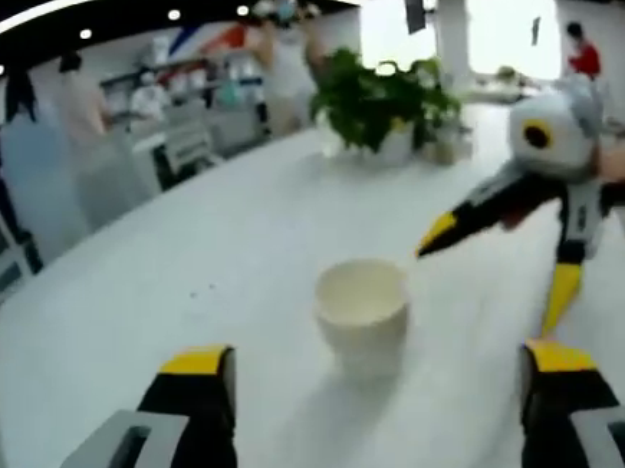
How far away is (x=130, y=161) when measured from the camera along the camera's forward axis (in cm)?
89.2

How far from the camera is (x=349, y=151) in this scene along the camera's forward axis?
37.33 inches

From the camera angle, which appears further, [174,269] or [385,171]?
[385,171]

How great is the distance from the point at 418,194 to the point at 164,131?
2587 millimetres

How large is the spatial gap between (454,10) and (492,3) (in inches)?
27.34

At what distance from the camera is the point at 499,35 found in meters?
3.527

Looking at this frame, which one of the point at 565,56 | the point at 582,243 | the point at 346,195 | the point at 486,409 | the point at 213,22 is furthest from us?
the point at 213,22

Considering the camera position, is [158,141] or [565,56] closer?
[158,141]

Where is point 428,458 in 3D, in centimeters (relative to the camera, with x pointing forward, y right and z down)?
(18.2, 8.2, 18.1)

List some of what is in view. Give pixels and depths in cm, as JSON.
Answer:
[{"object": "white table", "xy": [165, 297], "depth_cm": 43.8}, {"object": "potted plant", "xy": [374, 104], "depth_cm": 63.2}]

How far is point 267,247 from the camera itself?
0.515 m

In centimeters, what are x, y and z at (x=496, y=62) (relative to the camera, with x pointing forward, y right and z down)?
(379.2, 291.4, -285.8)

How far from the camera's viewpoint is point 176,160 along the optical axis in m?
2.500

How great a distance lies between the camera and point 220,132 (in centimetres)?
271.6

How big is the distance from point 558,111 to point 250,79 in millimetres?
5958

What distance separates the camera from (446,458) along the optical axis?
178mm

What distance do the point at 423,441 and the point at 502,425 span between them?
0.069 metres

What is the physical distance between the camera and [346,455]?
0.203m
